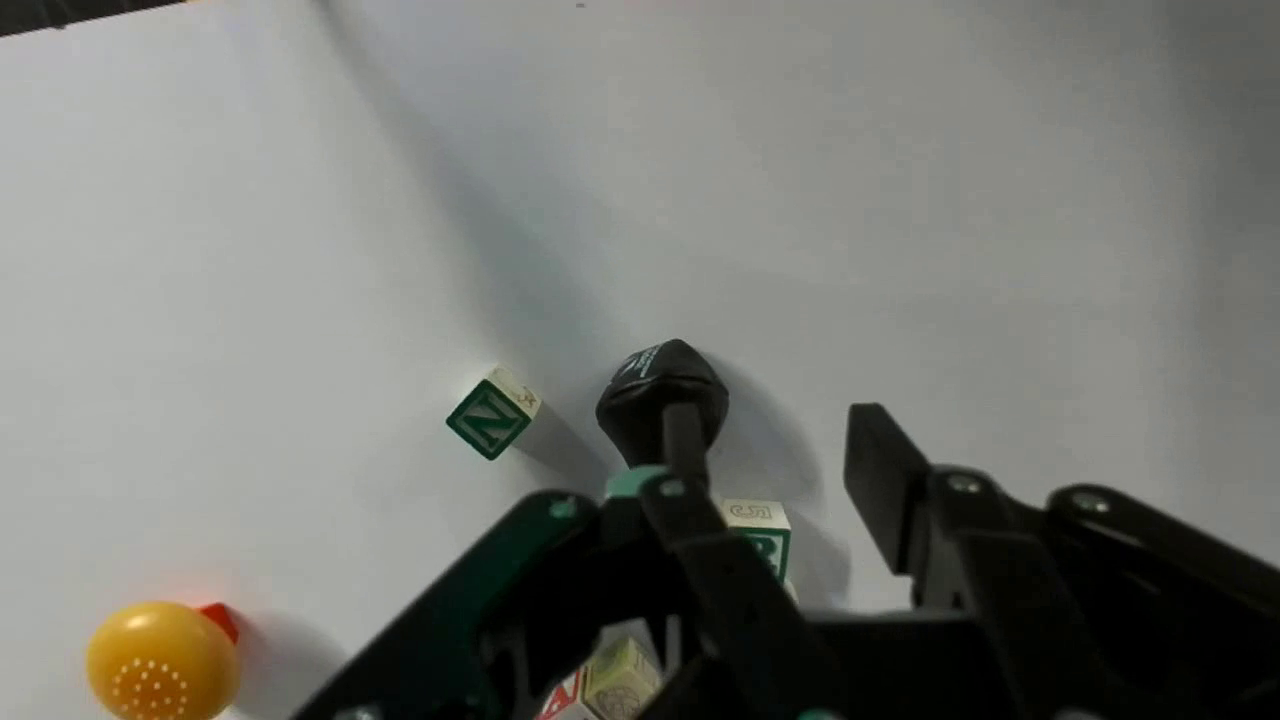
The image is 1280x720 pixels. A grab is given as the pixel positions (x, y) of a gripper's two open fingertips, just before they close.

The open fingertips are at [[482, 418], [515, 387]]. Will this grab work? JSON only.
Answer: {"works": false, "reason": "too_narrow"}

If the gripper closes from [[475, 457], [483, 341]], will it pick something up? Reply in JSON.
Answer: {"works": true}

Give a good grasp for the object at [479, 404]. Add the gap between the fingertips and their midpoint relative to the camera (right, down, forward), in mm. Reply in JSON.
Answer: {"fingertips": [[451, 366], [548, 436]], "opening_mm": 58, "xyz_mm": [-69, 19, 356]}

